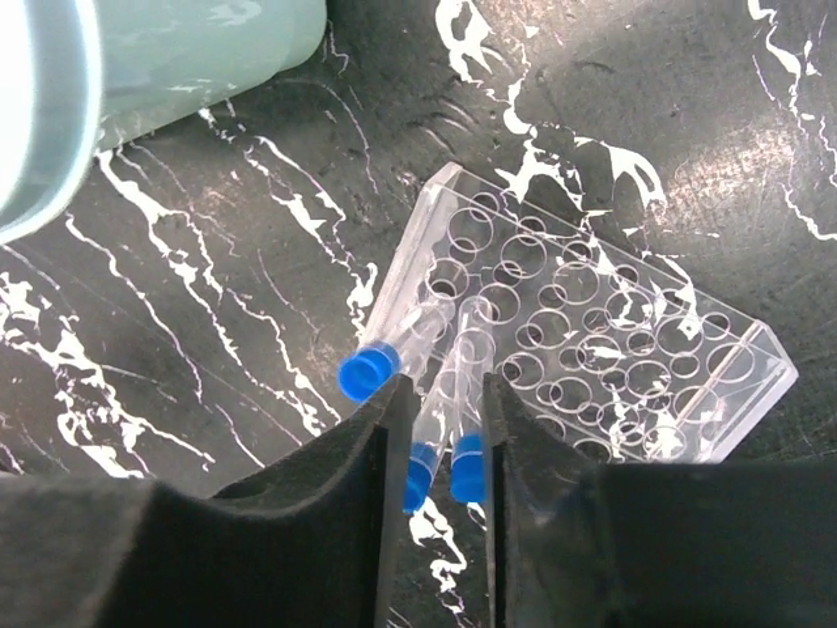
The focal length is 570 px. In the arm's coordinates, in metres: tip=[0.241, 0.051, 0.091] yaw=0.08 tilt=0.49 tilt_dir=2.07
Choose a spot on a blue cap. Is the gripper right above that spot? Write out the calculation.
Blue cap: pixel (369, 366)
Spot straight below the gripper: (492, 284)
Gap right in the picture ≈ -0.019 m
Gap up in the picture ≈ 0.006 m, after correcting for the viewing angle (in raw pixels, the point is below the landing spot)
Picture right, in the arm's axes = (cos(yaw), sin(yaw)) = (cos(0.08), sin(0.08)) = (0.997, 0.080)
Picture up, in the arm's axes = (-sin(yaw), cos(yaw)) = (-0.080, 0.997)
Move = gap right × picture right + gap up × picture up = -0.019 × (0.997, 0.080) + 0.006 × (-0.080, 0.997) = (-0.019, 0.004) m
New position = tip + move = (0.241, 0.051) + (-0.019, 0.004) = (0.222, 0.055) m
Distance to move = √((-0.019)² + 0.004²) = 0.019 m
Lined up (within 0.02 m)? 0.019 < 0.02, so yes
